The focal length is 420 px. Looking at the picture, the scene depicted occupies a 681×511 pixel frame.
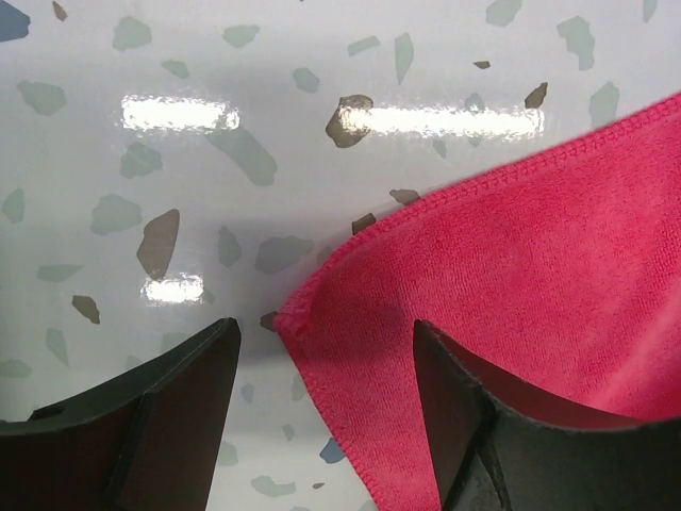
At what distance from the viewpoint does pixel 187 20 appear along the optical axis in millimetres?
128

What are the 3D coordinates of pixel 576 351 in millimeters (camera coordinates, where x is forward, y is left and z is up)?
(176, -98, -40)

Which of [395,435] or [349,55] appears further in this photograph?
[395,435]

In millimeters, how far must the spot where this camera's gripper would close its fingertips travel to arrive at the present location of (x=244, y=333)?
34

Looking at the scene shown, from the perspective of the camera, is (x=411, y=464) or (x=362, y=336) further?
(x=411, y=464)

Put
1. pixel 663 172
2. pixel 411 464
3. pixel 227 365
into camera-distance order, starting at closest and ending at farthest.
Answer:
pixel 227 365 → pixel 663 172 → pixel 411 464

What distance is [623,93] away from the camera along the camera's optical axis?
15.0cm

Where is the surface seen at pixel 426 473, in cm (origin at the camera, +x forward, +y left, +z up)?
(18.7, -3.6, -9.7)

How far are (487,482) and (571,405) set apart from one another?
21 mm

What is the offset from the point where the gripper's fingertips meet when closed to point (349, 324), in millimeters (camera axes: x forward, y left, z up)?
(13, -9, -1)

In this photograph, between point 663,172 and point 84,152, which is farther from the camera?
point 663,172

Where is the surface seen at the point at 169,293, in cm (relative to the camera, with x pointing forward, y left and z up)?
(15.1, 6.5, -1.3)

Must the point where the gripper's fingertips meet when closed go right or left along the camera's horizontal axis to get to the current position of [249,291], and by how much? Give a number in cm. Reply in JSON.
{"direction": "left", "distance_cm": 2.8}

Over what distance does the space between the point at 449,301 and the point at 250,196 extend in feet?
0.28

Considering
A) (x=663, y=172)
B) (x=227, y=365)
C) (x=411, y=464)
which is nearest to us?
(x=227, y=365)

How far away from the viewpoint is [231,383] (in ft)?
0.45

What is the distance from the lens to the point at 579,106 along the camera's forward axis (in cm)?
14.9

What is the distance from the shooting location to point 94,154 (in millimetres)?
136

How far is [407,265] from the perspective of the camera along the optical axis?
0.16 meters

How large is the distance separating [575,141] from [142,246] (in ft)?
0.53

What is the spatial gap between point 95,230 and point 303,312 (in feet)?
0.26

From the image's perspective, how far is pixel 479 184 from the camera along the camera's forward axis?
0.496 ft

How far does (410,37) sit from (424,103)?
0.02 metres

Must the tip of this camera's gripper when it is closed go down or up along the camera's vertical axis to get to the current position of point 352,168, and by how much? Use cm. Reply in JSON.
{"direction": "up", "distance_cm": 5.6}

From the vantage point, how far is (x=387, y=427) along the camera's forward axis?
177 mm

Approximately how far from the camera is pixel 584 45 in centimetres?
14.3

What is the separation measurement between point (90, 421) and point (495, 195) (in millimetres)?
139
